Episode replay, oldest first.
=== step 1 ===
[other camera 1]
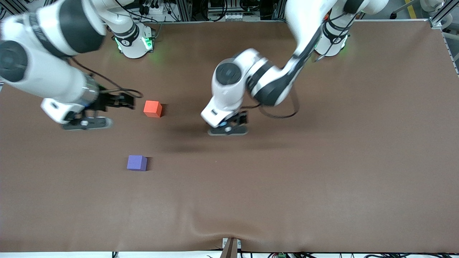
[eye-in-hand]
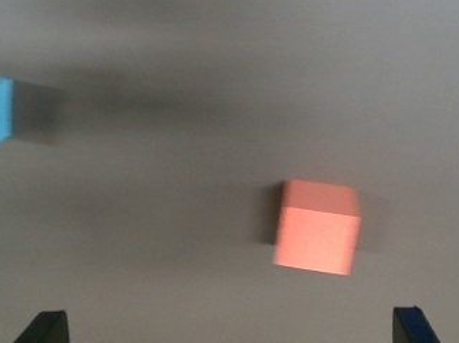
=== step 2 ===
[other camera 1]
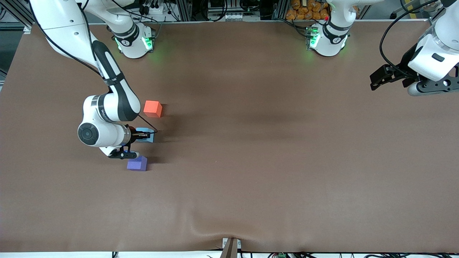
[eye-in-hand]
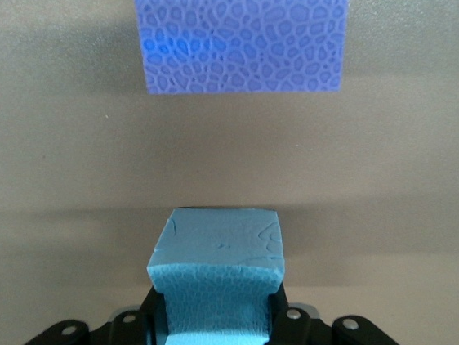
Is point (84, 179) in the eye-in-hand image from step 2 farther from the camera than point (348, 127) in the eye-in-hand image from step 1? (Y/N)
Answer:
N
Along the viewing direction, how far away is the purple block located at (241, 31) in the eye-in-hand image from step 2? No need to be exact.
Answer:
4 inches
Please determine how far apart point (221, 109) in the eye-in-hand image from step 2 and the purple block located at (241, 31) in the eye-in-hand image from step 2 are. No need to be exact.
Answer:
3 inches
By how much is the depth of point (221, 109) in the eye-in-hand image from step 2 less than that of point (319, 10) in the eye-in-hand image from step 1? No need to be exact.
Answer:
12 inches
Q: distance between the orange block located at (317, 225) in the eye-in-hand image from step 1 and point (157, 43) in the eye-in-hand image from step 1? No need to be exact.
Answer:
9 inches
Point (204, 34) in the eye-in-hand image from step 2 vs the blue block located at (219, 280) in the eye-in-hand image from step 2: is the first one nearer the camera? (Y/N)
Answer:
Y
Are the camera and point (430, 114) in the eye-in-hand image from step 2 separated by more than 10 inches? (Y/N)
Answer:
N
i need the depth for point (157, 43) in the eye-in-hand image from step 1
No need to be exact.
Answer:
19 inches
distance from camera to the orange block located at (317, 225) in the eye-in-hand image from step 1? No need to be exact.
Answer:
19 inches
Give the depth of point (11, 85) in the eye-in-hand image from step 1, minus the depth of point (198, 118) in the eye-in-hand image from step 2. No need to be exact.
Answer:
15 inches
